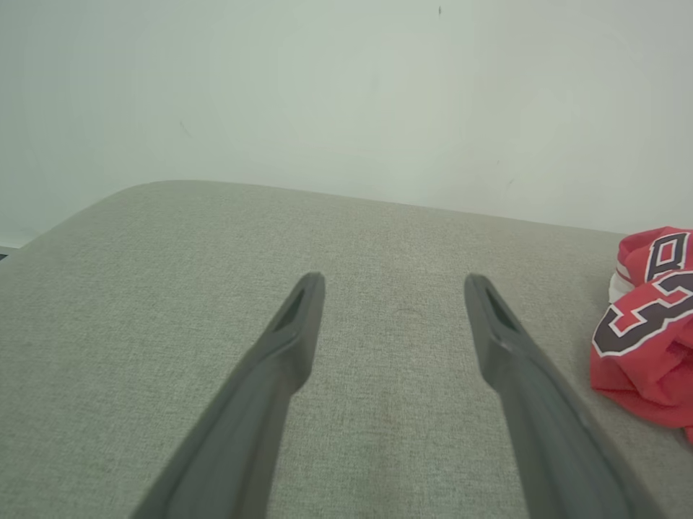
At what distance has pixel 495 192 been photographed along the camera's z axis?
2.060 ft

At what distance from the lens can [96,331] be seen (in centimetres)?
24.0

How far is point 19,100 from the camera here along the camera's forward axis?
0.633m

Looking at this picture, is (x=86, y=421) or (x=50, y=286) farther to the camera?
(x=50, y=286)

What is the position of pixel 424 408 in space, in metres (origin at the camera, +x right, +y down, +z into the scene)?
(0.046, 0.089, 0.199)

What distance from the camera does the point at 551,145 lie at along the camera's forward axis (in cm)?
57.9

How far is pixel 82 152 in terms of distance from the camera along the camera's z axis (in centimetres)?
66.9

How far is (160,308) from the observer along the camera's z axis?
0.260 m

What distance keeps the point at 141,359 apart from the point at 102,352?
0.086ft

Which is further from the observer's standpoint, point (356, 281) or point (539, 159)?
point (539, 159)

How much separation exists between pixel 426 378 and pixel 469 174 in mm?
496

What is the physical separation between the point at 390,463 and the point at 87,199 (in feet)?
2.563

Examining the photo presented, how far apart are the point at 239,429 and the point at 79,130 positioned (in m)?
0.784

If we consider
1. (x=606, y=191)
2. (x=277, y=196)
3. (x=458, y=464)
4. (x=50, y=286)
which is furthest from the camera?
(x=606, y=191)

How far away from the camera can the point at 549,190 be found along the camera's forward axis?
616 millimetres

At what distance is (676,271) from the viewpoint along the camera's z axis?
0.670 feet

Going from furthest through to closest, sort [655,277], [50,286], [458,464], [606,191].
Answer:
[606,191], [50,286], [655,277], [458,464]

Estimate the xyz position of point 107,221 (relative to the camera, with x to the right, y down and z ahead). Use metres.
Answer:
(-0.244, -0.039, 0.375)

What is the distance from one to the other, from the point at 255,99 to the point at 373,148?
0.691 ft

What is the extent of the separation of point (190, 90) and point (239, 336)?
20.58 inches

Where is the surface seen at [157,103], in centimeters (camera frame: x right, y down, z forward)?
(-31.7, -26.3, 61.5)

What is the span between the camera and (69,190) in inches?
27.88

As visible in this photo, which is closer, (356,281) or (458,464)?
(458,464)
